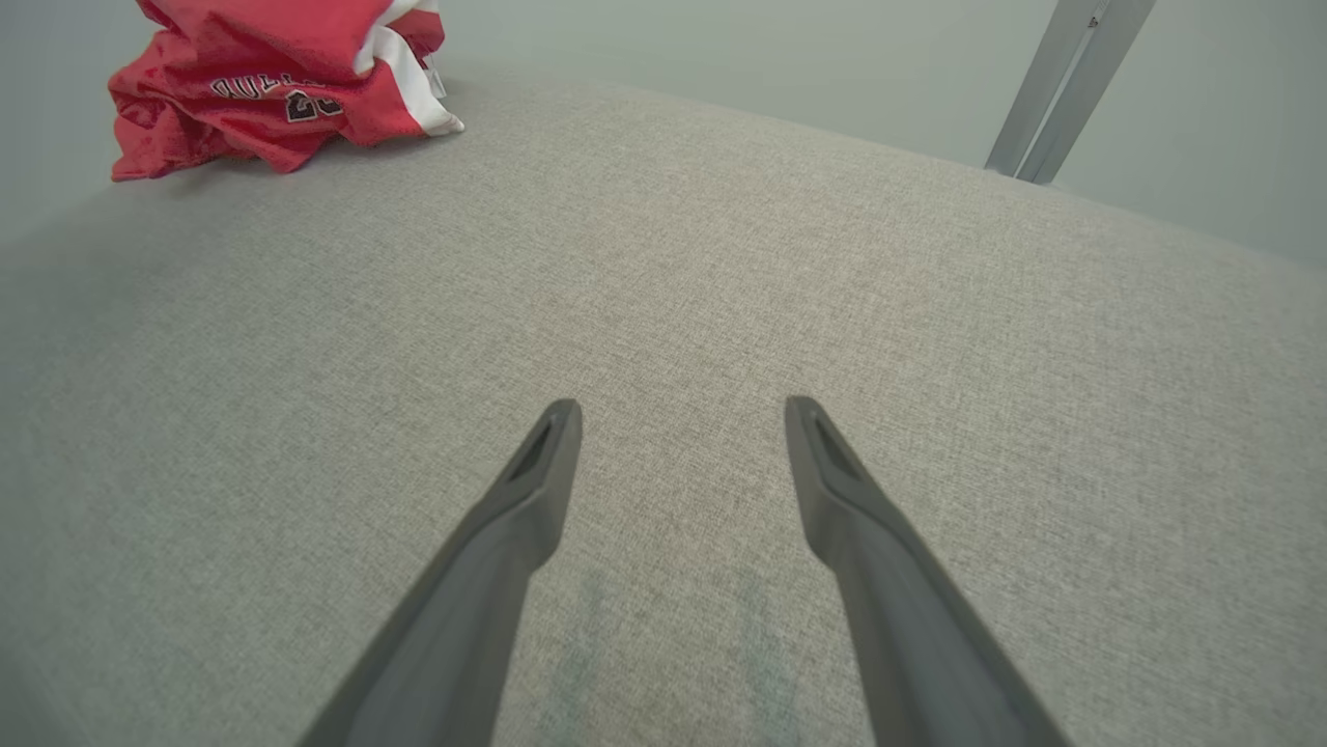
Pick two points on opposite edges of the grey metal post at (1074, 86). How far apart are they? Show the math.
Actual span ≈ 7.6 cm
Opposite edges: (1029, 65), (1100, 98)
Span in the image = √((1100 − 1029)² + (98 − 65)²) = 78 px
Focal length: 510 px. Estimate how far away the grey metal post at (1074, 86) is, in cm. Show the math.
Depth = focal length × actual span ÷ span in the image = 510 × 7.6 ÷ 78 = 49.7 cm
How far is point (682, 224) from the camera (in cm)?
26.8
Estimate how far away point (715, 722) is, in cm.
13.7
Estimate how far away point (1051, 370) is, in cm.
20.3
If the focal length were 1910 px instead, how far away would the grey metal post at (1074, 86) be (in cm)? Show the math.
Depth = focal length × actual span ÷ span in the image = 1910 × 7.6 ÷ 78 = 186.1 cm
